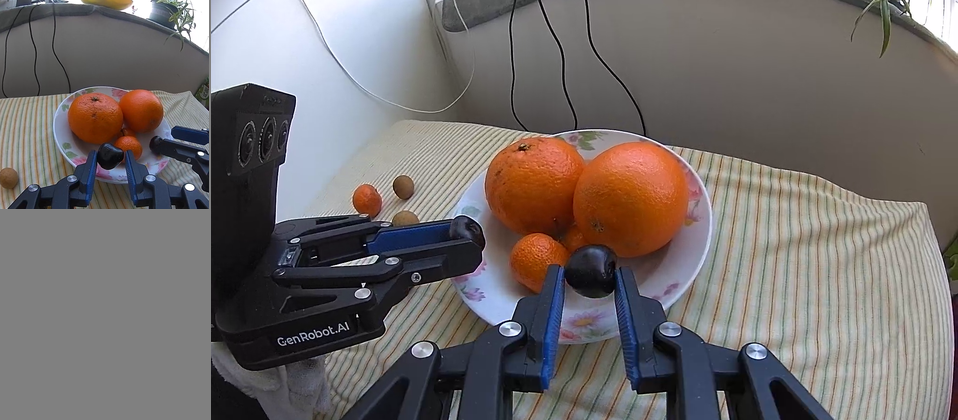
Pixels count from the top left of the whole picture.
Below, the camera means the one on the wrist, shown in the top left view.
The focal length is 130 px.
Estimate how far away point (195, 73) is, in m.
0.579
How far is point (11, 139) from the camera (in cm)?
15.3
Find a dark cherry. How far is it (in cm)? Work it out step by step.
Location: (110, 157)
Opposite edges: (97, 151), (120, 163)
Span in the image = √((120 - 97)² + (163 - 151)²) = 26 px
Physical span ≈ 2.4 cm
Depth = focal length · physical span / span in the image = 130 · 2.4 / 26 = 12.0 cm
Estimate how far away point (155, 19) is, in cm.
38.6
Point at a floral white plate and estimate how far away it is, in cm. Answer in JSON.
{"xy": [63, 115], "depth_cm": 17.4}
